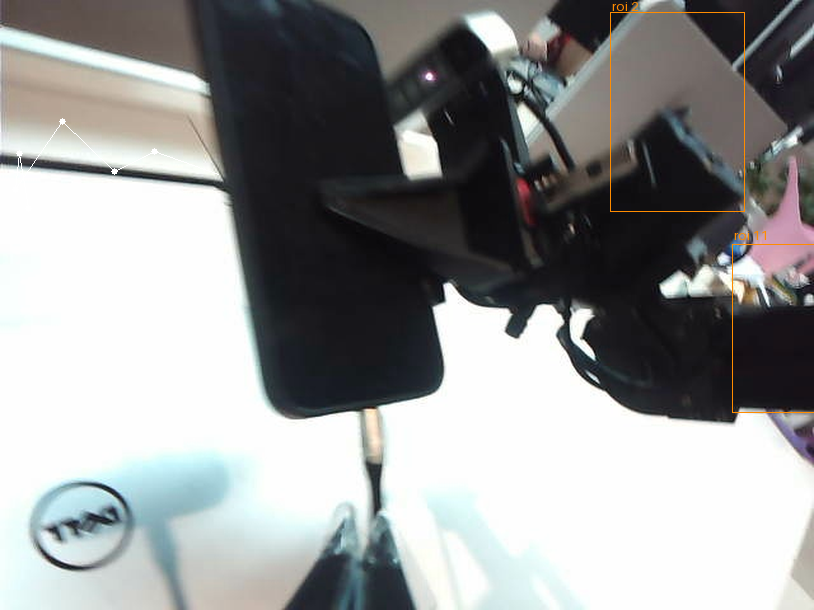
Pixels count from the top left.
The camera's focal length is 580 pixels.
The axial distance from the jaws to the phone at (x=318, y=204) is 13.3cm.
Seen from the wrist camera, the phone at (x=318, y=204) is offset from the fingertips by 2.8cm to the left.
